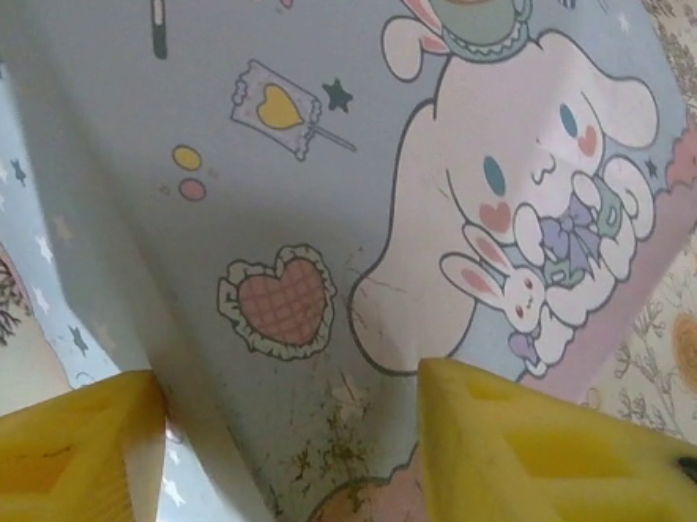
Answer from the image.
Describe the move, relative to the hand, that would put the fingertips at the pastel cartoon box at pixel (305, 87). Roughly is fine.
Roughly 0 centimeters to the right, 4 centimeters up and 3 centimeters forward.
